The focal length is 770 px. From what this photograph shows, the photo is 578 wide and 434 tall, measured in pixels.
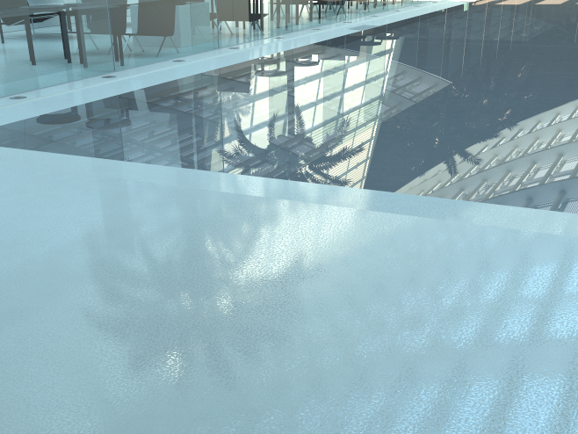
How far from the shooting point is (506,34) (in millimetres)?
15213

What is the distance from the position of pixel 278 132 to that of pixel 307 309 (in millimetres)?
4030

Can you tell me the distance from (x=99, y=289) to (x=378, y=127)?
429 cm

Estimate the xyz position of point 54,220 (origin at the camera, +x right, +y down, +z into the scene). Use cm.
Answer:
(-144, 2, 472)

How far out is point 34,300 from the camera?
3566mm

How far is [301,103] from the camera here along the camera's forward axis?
28.6ft

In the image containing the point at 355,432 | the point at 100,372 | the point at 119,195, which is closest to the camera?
the point at 355,432

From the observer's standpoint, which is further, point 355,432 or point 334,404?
point 334,404

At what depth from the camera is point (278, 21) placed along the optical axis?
1521 cm

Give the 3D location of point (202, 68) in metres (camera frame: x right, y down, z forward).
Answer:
(-1.24, -2.06, 11.37)

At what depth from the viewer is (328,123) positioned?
302 inches

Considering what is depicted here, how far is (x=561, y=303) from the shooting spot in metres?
3.51

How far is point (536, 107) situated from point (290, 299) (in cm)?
555

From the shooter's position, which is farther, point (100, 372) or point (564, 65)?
point (564, 65)

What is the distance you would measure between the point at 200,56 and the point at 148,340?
32.0ft

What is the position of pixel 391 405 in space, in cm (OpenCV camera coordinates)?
(37, 67, 267)

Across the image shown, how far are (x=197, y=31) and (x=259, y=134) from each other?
236 inches

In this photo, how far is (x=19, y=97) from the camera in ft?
29.6

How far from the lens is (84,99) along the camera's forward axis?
358 inches

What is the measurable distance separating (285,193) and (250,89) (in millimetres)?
4581

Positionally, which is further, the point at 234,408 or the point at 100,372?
the point at 100,372

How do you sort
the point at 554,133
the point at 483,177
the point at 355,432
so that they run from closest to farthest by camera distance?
the point at 355,432
the point at 483,177
the point at 554,133

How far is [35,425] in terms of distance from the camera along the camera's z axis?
2545 millimetres
